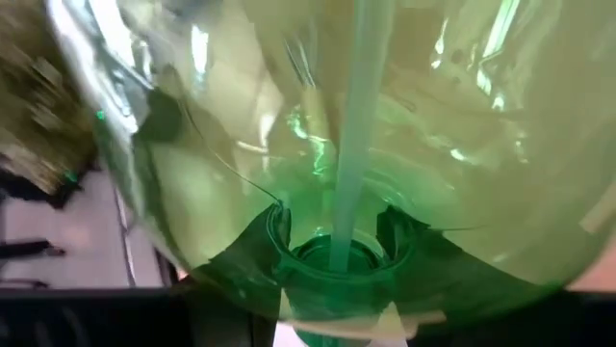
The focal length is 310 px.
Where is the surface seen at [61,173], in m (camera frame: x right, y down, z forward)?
(-0.239, 0.001, 0.302)

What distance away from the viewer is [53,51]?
0.848ft

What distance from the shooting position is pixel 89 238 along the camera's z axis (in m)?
2.629

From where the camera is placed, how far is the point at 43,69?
10.05 inches

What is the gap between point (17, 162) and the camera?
27.7 centimetres

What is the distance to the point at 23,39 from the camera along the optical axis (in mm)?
246

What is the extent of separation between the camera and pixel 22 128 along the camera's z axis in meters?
0.257

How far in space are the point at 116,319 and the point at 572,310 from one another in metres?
0.054

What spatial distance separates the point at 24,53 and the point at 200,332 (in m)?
0.318

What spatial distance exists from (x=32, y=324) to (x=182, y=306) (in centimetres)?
1.7

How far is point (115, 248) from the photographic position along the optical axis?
2.319 m

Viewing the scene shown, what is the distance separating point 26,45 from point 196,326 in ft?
1.046

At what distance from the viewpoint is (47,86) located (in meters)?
0.258

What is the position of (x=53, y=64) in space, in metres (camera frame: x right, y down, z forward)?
(-0.211, -0.090, 0.258)

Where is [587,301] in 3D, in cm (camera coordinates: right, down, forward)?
(3.3, 1.5, 3.6)

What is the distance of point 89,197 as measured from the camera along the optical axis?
2814 mm
